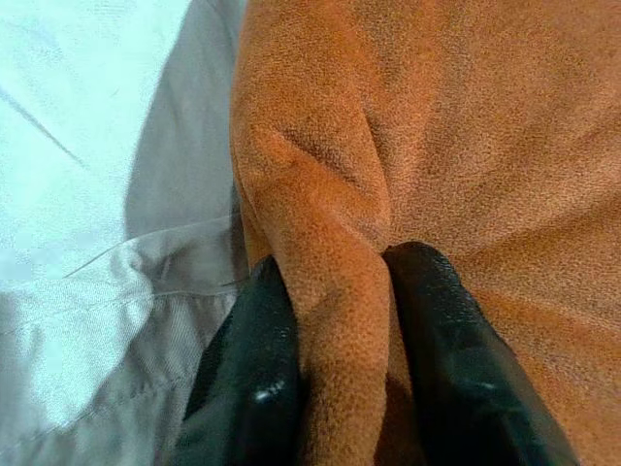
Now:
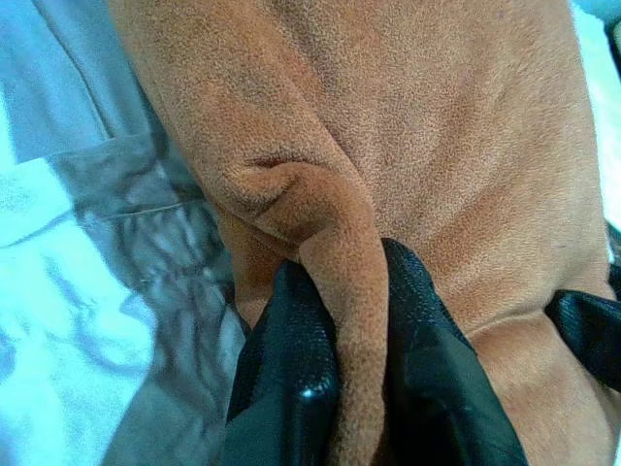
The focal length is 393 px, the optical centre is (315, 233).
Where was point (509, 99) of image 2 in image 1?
moved
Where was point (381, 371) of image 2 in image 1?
moved
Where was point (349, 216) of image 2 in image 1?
moved
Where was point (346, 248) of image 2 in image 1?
moved
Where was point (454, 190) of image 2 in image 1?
moved
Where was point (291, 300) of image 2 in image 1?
on the gripper
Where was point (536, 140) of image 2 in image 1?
out of view
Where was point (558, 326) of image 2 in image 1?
out of view
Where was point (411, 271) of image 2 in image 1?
on the gripper
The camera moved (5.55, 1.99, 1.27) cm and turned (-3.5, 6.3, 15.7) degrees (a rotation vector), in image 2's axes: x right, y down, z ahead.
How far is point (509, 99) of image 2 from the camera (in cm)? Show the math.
In image 1: it moved, so can't triangulate
Estimated depth ≈ 10.9 cm
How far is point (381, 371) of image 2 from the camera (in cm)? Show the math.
In image 1: it moved, so can't triangulate
Estimated depth ≈ 6.1 cm
